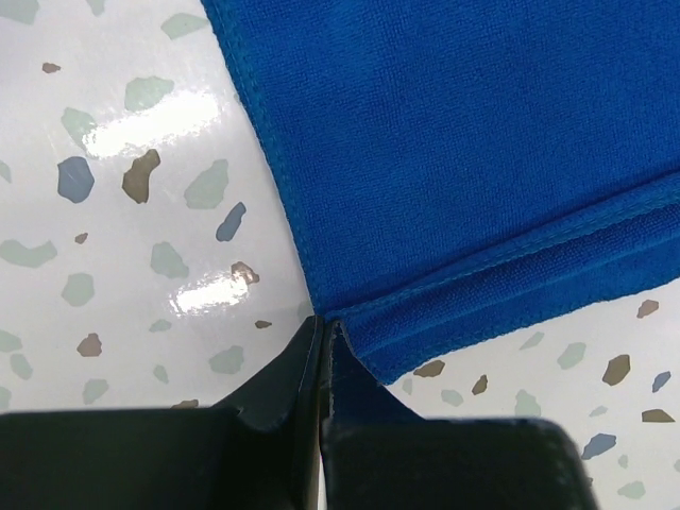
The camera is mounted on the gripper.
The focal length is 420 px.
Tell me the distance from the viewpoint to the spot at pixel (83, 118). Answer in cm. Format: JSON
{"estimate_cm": 13.5}

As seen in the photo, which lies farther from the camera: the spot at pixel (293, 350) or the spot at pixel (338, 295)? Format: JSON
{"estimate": "spot at pixel (338, 295)"}

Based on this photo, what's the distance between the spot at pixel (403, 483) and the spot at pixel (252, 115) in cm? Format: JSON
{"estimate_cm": 12.9}

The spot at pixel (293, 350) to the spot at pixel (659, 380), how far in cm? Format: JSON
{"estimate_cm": 18.1}

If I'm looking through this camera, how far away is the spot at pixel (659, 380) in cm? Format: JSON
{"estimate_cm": 18.9}

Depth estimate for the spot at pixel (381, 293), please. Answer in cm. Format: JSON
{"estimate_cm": 15.8}

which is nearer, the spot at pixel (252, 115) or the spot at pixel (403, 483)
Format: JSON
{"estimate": "spot at pixel (403, 483)"}

